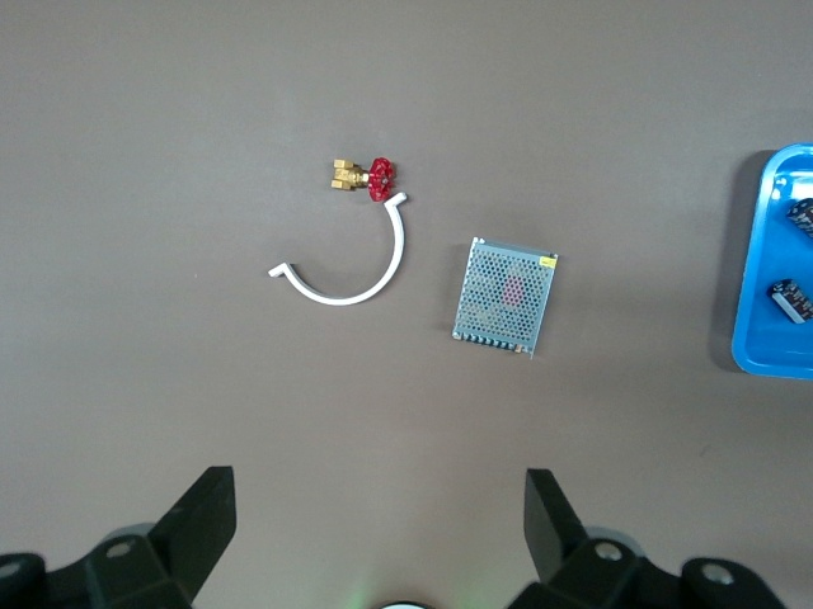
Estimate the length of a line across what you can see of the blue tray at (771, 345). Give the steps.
Actual span ~ 25.3 cm
Edges: (772, 156), (772, 376)
Span in pixels = 376 - 156 = 220 px
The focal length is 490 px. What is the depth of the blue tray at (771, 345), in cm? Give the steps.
Depth = focal length * actual span / span in pixels = 490 * 25.3 / 220 = 56.4 cm
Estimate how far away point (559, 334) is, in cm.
62.4
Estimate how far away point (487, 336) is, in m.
0.599
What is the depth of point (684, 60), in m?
0.558
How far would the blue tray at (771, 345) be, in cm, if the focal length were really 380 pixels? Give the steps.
Depth = focal length * actual span / span in pixels = 380 * 25.3 / 220 = 43.7 cm
